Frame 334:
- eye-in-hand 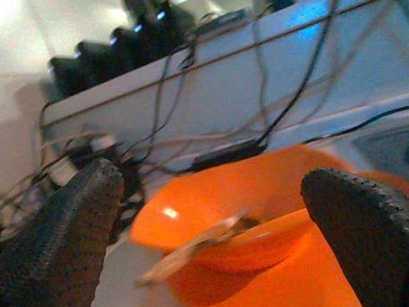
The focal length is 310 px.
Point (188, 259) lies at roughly 18.7 cm from the camera.
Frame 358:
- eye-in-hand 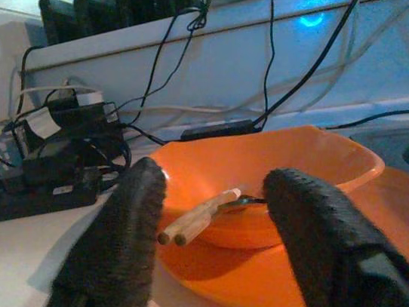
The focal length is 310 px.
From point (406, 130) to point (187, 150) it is 33.9 cm.
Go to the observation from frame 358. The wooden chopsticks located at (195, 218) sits 17.1 cm from the camera.
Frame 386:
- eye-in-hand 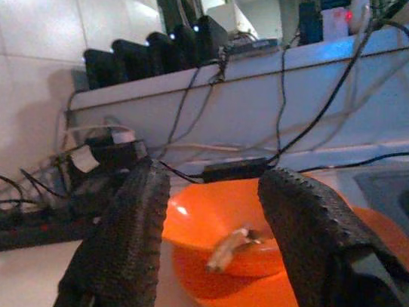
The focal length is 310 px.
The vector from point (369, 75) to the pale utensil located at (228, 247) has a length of 43.5 cm.
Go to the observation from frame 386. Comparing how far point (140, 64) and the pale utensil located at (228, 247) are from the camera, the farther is point (140, 64).
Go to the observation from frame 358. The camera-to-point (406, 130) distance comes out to 45.3 cm.
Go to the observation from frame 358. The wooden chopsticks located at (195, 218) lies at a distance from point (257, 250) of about 7.2 cm.
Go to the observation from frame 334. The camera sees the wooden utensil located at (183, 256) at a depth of 18.6 cm.
